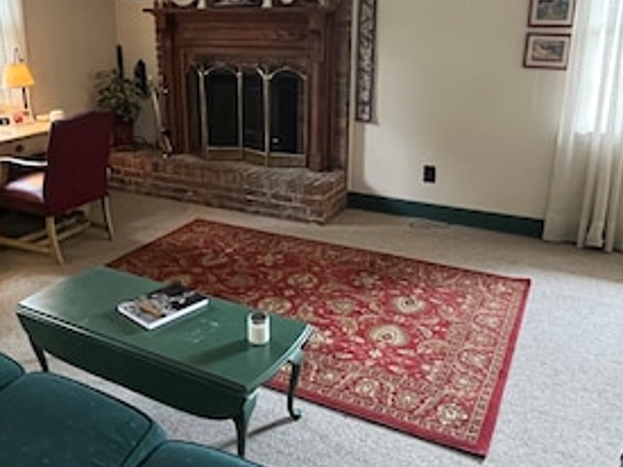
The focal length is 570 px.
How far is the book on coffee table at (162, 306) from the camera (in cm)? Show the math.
Edges: (116, 310), (209, 301)
Actual span: about 33.9 cm
Apparent span = sqrt((209 - 116)^2 + (310 - 301)^2) = 93 px
Depth = focal length * actual span / apparent span = 570 * 33.9 / 93 = 207.8 cm
